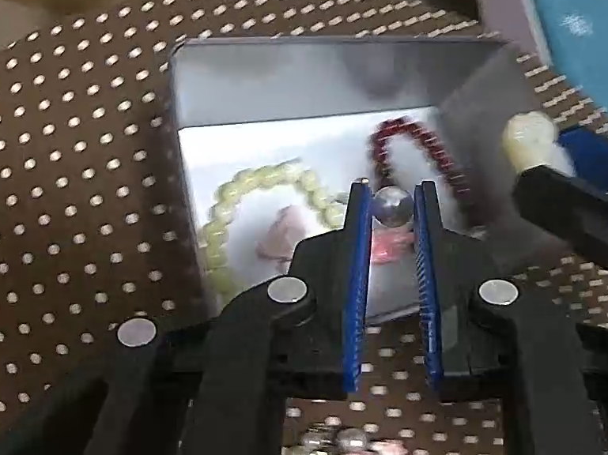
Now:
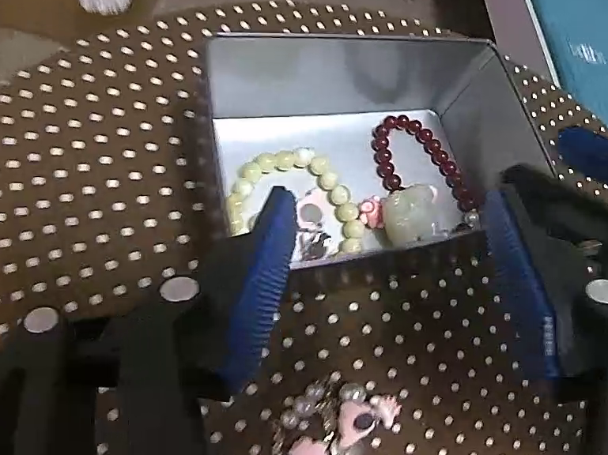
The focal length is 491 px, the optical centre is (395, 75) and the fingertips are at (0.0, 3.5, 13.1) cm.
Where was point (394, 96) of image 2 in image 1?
[393, 93]
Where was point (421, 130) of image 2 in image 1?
[423, 135]
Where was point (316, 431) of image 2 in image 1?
out of view
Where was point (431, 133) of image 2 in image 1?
[434, 138]
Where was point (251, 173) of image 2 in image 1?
[231, 195]
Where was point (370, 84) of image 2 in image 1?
[366, 82]
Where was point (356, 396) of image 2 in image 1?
[357, 444]
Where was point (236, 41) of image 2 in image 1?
[217, 45]
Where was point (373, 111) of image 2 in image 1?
[369, 112]
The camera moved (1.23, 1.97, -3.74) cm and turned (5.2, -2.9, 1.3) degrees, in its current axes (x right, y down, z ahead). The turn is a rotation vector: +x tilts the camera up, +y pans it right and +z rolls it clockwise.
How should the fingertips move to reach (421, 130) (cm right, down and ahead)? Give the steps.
In image 1: (423, 135)
Lens distortion: small
Without the rotation = (423, 135) rotated by (-5.2, 2.9, -1.3) degrees = (451, 180)
Parallax in y = 180 - 130 = 50 px
Pixels from centre = 180 - 75 = 105 px
Depth = (focal length * move down - pixels from centre * move ahead) / parallax = (491 * 1.97 - 105 * (-3.74)) / 50 = (967.27 - (-392.7)) / 50 = 1359.97 / 50 = 27.2 cm
Right of the camera = (x - centre x) * depth / focal length = (421 - 395) * 27.2 / 491 = 1.4 cm
Down from the camera = (y - centre y) * depth / focal length = (130 - 75) * 27.2 / 491 = 3.0 cm
Offset = (right, down, depth) - fingertips = (1.4, 3.0, 27.2) - (0.0, 3.5, 13.1) = (1.4, -0.5, 14.1) cm
Between the fingers? no
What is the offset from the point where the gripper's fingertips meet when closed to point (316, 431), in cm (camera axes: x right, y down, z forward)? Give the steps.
In image 1: out of view, so can't triangulate
Depth by eye: about 16.2 cm
Right of the camera: about -3.3 cm
Down from the camera: about 14.8 cm
Offset = (right, down, depth) - fingertips = (-3.3, 14.8, 16.2) - (0.0, 3.5, 13.1) = (-3.3, 11.3, 3.1) cm
Between the fingers? no
